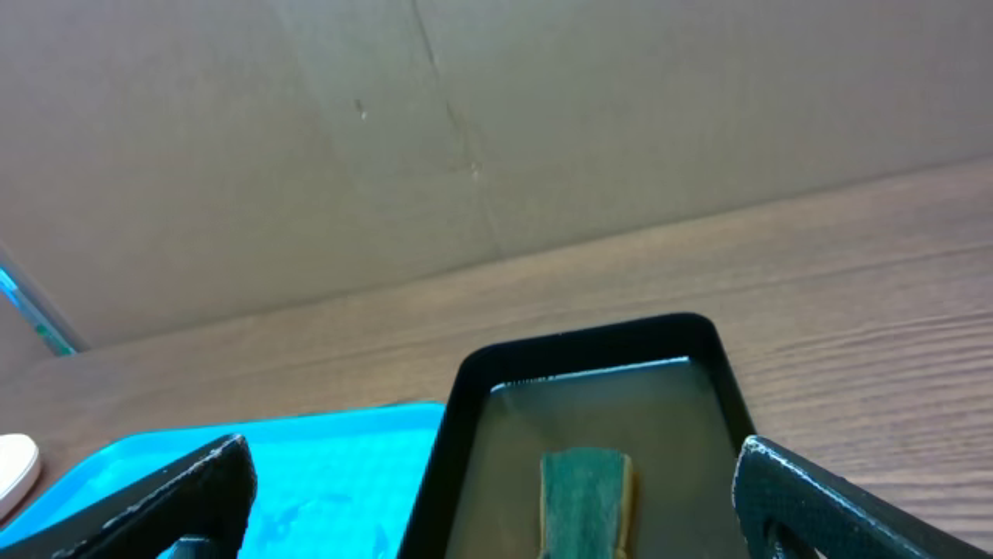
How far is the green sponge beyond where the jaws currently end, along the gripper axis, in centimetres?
13.3
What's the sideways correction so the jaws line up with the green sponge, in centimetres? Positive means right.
5.1
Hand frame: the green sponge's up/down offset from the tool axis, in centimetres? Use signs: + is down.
14.0
